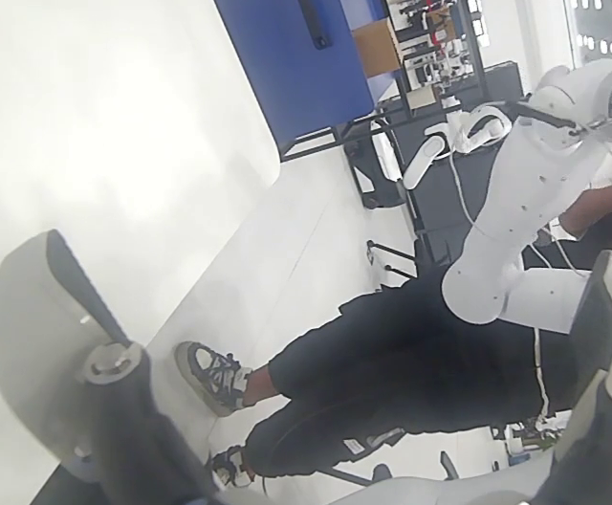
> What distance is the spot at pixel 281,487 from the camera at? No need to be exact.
I'd say 181 cm.
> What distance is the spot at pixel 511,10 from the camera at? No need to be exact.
I'd say 627 cm.
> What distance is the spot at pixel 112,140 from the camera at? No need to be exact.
I'd say 43 cm.
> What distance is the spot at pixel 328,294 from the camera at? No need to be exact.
I'd say 266 cm.
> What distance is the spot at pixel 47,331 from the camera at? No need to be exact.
I'd say 8 cm.
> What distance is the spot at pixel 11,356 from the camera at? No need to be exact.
I'd say 8 cm.
